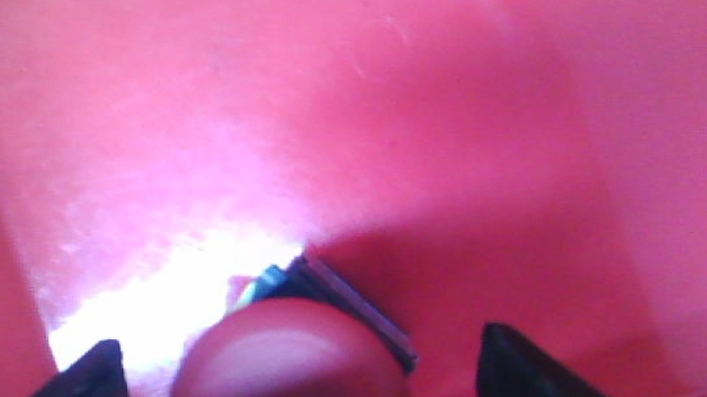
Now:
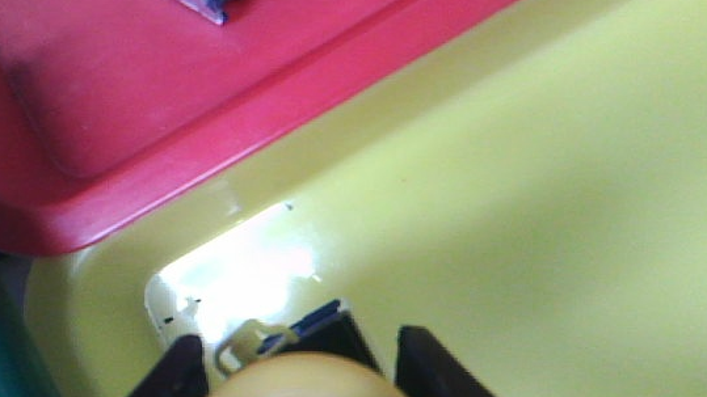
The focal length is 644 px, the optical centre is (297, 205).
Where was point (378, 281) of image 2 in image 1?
out of view
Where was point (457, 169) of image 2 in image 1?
out of view
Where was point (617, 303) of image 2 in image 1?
out of view
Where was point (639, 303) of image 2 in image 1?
out of view
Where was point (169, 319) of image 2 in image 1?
out of view
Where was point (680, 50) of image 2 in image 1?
out of view
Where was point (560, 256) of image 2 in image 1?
out of view
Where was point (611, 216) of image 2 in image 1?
out of view
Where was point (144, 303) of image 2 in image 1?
out of view
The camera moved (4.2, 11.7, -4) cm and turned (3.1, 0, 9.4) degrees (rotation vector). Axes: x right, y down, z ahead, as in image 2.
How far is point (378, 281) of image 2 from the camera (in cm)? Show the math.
Match in image 1: out of view, so can't triangulate
Estimated depth ≈ 19.9 cm
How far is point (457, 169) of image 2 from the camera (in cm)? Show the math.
Match in image 1: out of view, so can't triangulate
Estimated depth ≈ 19.8 cm
